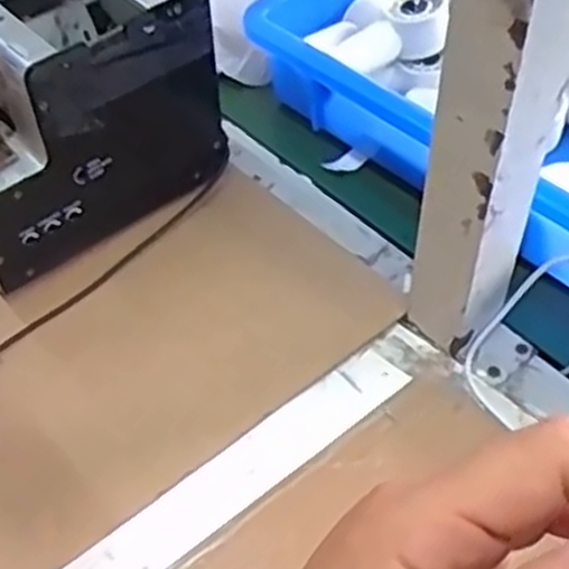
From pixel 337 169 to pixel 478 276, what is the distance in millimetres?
196

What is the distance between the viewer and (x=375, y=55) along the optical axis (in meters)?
0.64

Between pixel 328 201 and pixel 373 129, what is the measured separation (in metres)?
0.07

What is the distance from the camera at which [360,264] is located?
56.8 centimetres

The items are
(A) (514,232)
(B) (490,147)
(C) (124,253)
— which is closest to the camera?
(B) (490,147)

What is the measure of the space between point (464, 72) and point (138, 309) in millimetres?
259

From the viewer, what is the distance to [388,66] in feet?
2.13

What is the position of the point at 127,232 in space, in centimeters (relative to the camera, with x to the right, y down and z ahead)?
(-10.7, -3.4, 58.2)

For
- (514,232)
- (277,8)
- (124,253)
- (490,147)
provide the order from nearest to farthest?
1. (490,147)
2. (514,232)
3. (124,253)
4. (277,8)

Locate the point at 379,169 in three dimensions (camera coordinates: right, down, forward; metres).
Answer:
(0.069, -0.084, 0.651)

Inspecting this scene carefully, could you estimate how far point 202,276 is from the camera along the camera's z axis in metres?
0.56

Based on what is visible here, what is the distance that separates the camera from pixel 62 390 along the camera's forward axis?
0.51 metres

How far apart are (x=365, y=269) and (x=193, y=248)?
0.12 meters

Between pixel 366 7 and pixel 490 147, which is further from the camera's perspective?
pixel 366 7

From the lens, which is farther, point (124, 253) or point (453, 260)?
point (124, 253)

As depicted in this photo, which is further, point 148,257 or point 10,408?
point 148,257

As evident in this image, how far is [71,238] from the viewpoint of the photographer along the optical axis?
55.9 centimetres

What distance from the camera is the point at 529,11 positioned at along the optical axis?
13.79 inches

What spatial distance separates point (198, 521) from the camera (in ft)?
1.45

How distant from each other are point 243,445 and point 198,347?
0.08m

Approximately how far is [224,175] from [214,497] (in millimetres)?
249

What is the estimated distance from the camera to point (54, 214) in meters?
0.54

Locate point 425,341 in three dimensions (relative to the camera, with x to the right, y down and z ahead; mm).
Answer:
(84, 35, 522)
